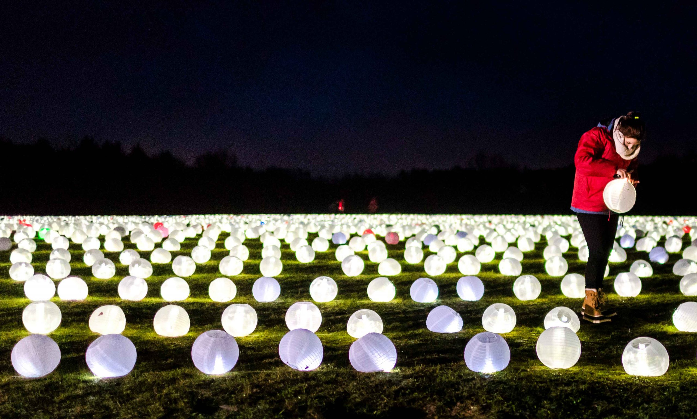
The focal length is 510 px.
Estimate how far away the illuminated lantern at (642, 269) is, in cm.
751.6
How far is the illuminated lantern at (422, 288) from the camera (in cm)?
611.7
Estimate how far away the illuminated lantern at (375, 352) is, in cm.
365.6
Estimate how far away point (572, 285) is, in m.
6.21
